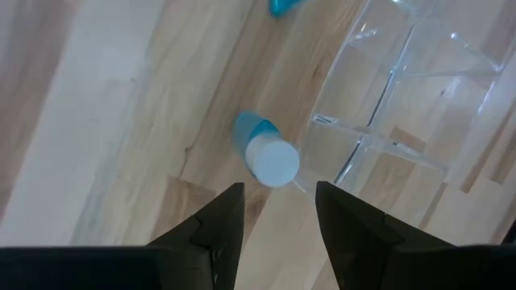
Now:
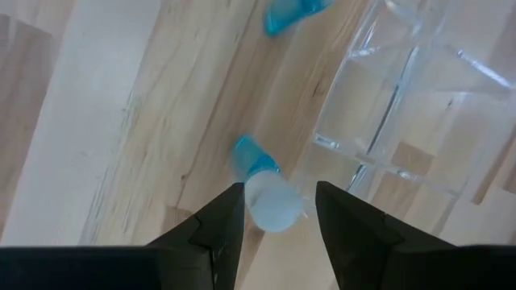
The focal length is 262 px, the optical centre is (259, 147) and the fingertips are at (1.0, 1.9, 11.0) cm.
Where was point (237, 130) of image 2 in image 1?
[239, 108]
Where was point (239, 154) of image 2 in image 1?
[240, 128]
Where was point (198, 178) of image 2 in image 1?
[201, 150]
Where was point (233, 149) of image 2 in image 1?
[235, 125]
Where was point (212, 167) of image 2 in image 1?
[215, 140]
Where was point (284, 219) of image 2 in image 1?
[286, 176]
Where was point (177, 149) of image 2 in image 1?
[183, 121]
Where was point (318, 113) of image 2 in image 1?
[317, 95]
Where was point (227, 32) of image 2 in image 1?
[235, 9]
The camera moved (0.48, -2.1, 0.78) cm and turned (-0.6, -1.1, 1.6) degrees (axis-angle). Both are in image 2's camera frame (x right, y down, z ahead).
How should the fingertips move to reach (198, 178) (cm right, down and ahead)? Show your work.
Same point in image 1: (201, 150)
Lens distortion: small
Corrected for the turn = (201, 150) rotated by (0.6, 1.1, -1.6) degrees = (206, 149)
Shift in y = 149 - 178 = -29 px
Pixels from centre = 149 - 147 = 2 px
Depth = (focal length * move down - pixels from centre * move ahead) / shift = (262 * (-2.1) - 2 * 0.78) / (-29) = (-550.2 - 1.56) / (-29) = -551.76 / (-29) = 19.0 cm
Right of the camera = (x - centre x) * depth / focal length = (198 - 259) * 19.0 / 262 = -4.4 cm
Down from the camera = (y - centre y) * depth / focal length = (178 - 147) * 19.0 / 262 = 2.2 cm
Offset = (right, down, depth) - fingertips = (-4.4, 2.2, 19.0) - (1.0, 1.9, 11.0) = (-5.4, 0.3, 8.0) cm
Between the fingers? no
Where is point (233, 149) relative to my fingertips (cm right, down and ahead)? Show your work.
Same point in image 1: (235, 125)
Lens distortion: small
Corrected for the turn = (235, 125) rotated by (0.6, 1.1, -1.6) degrees = (239, 123)
Shift in y = 123 - 149 = -26 px
Pixels from centre = 123 - 147 = -24 px
Depth = (focal length * move down - pixels from centre * move ahead) / shift = (262 * (-2.1) - (-24) * 0.78) / (-26) = (-550.2 - (-18.72)) / (-26) = -531.48 / (-26) = 20.4 cm
Right of the camera = (x - centre x) * depth / focal length = (233 - 259) * 20.4 / 262 = -2.0 cm
Down from the camera = (y - centre y) * depth / focal length = (149 - 147) * 20.4 / 262 = 0.2 cm
Offset = (right, down, depth) - fingertips = (-2.0, 0.2, 20.4) - (1.0, 1.9, 11.0) = (-3.0, -1.7, 9.4) cm
Between the fingers? no
